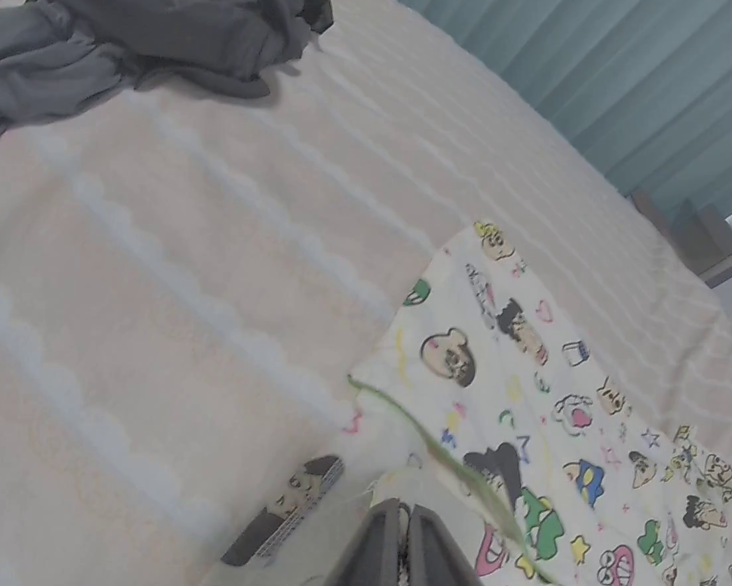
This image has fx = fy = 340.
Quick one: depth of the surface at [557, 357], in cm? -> 27.7 centimeters.
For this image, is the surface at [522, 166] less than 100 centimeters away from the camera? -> Yes.
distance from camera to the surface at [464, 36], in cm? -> 109.1 centimeters.
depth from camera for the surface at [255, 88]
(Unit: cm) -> 26.6 centimeters.
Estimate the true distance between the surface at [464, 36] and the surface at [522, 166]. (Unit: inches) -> 37.4 inches.
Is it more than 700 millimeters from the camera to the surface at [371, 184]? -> No.
